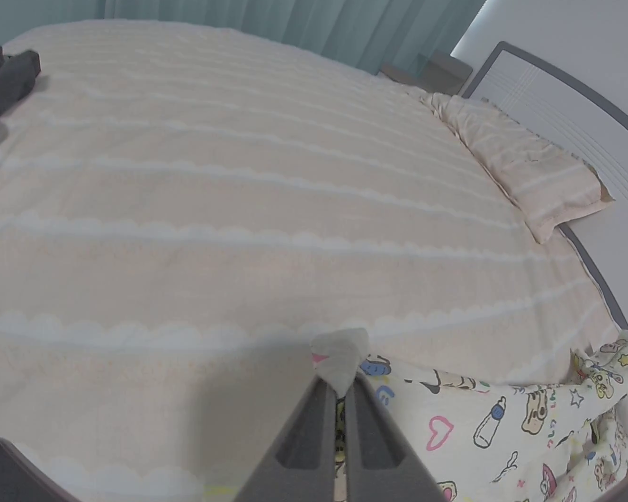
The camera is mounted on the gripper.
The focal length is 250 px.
Give the depth of the spot at pixel <180, 245> relative to the camera.
A) 163 millimeters
B) 639 millimeters
C) 257 millimeters
D) 405 millimeters
A

Estimate the distance between the camera and the spot at pixel <452, 221>.
A) 530 millimeters
B) 309 millimeters
B

How much depth separates the spot at pixel <161, 416> from the spot at pixel <185, 345>?
A) 26 millimeters
B) 51 millimeters
A

Depth of the spot at pixel <260, 337> from the viewer?
A) 145 millimeters
B) 247 millimeters
C) 421 millimeters
D) 716 millimeters
A

From this vantage point, how far off is the spot at pixel <237, 387>?
A) 124 millimeters
B) 64 millimeters
A

